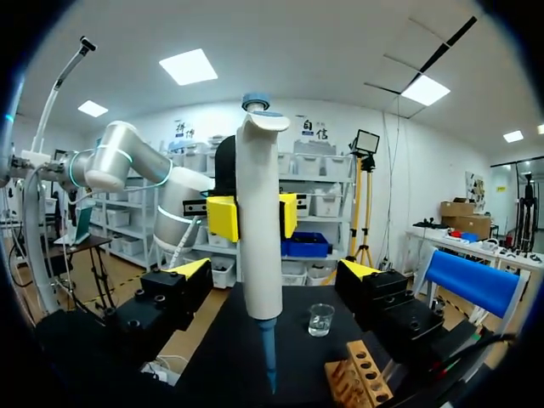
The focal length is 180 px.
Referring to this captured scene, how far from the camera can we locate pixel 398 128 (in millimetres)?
2256

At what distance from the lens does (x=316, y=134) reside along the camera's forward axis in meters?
2.362

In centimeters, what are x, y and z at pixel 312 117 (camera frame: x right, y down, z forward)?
(52.7, -116.6, 236.9)

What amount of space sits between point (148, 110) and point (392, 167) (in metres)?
4.303

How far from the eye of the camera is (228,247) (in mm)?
1916

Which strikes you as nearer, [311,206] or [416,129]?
[311,206]

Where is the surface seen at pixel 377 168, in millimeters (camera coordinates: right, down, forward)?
(1504, -440, 2317)

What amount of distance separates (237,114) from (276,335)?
2.666 m

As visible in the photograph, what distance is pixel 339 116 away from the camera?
2.353 meters

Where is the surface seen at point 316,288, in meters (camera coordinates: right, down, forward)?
(0.172, 0.380, 0.677)

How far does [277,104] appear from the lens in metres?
2.395

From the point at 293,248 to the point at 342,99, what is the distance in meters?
2.197

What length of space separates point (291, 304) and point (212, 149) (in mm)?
1811

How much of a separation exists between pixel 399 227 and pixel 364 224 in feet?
2.346

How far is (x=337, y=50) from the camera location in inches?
50.29

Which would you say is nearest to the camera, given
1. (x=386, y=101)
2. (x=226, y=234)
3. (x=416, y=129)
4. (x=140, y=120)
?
(x=226, y=234)

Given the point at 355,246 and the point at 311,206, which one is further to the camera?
the point at 355,246

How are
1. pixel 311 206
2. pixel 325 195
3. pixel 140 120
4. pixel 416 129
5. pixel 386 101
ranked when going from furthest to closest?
pixel 140 120, pixel 416 129, pixel 386 101, pixel 311 206, pixel 325 195

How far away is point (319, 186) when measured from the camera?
2192mm

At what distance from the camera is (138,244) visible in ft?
7.079

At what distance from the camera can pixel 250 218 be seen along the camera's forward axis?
0.093 m

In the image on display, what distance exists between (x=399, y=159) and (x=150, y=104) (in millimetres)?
4285
